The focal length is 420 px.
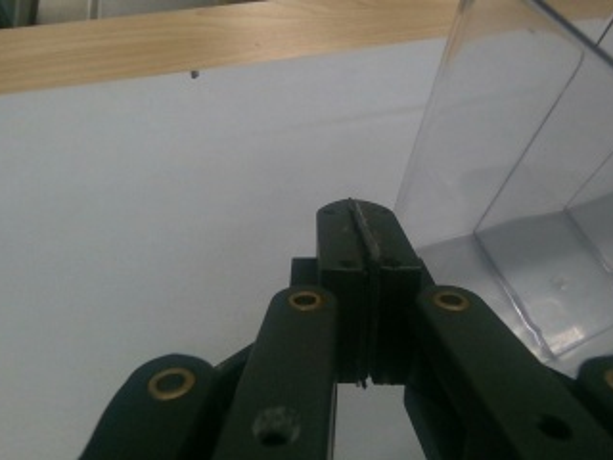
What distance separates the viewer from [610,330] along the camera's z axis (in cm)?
13.4

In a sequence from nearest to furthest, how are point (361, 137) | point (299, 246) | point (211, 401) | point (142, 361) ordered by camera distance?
1. point (211, 401)
2. point (142, 361)
3. point (299, 246)
4. point (361, 137)

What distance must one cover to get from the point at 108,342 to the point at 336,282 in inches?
3.57

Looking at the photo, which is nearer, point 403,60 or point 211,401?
point 211,401

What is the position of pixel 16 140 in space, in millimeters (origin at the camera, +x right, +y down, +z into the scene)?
(-128, -39, 183)

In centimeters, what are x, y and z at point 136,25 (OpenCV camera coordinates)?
(-11.1, -13.4, 27.1)

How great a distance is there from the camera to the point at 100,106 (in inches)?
7.77

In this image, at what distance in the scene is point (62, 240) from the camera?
0.507 feet

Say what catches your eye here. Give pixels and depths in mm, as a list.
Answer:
- box (562,213): 170 mm

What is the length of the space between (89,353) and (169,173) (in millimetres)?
78

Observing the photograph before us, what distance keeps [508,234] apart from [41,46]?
283mm

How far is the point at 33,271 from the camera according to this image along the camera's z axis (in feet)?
0.48

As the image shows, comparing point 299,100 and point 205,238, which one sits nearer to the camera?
point 205,238

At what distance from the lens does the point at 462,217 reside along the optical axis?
0.17 m

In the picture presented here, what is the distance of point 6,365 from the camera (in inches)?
5.04

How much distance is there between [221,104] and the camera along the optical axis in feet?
0.66

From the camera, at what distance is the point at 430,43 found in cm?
23.7

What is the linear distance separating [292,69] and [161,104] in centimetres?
6.9
